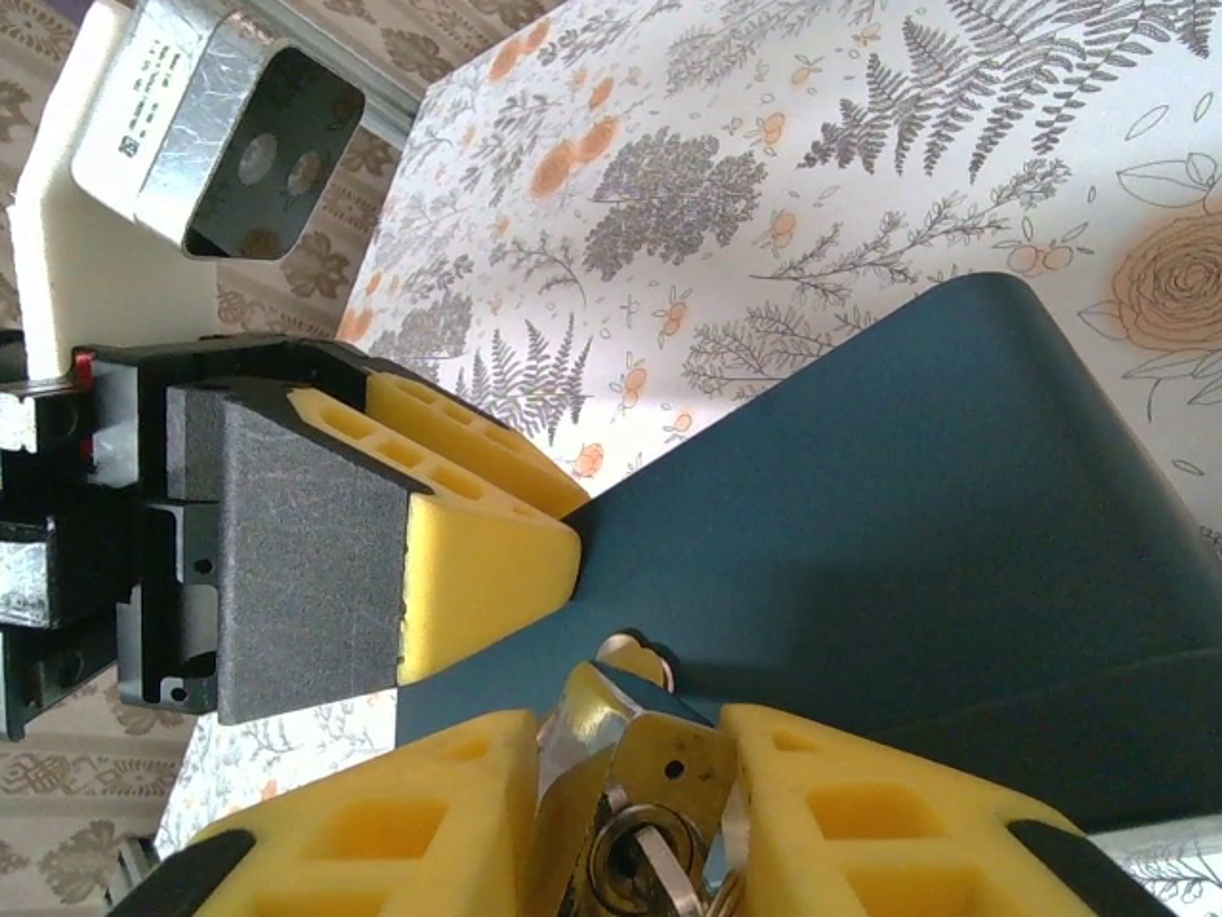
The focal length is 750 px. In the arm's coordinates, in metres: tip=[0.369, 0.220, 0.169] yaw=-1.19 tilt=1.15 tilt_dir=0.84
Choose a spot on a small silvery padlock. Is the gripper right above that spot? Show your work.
Small silvery padlock: pixel (659, 763)
Spot straight below the gripper: (626, 742)
Offset right in the picture ≈ 0.012 m
Offset up in the picture ≈ -0.004 m
Picture right, in the arm's axes = (cos(yaw), sin(yaw)) = (cos(-1.19), sin(-1.19)) = (0.372, -0.928)
Picture up, in the arm's axes = (-sin(yaw), cos(yaw)) = (0.928, 0.372)
Move = offset right × picture right + offset up × picture up = 0.012 × (0.372, -0.928) + (-0.004) × (0.928, 0.372) = (0.001, -0.013) m
Target = tip + move = (0.369, 0.220) + (0.001, -0.013) = (0.370, 0.207) m
Distance to move = √(0.001² + (-0.013)²) = 0.013 m
Lined up (within 0.02 m)? 0.013 < 0.02, so yes
